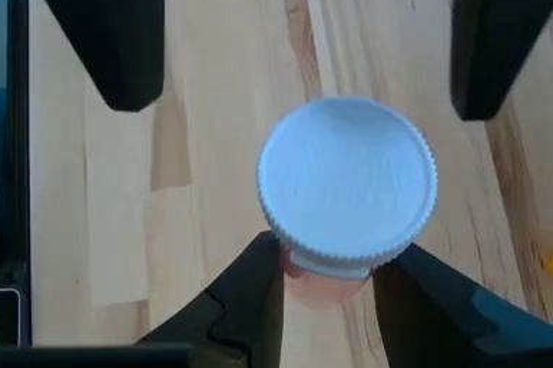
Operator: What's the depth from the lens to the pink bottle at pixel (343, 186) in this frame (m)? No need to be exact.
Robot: 0.07 m
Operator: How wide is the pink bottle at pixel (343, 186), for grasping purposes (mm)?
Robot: 27 mm
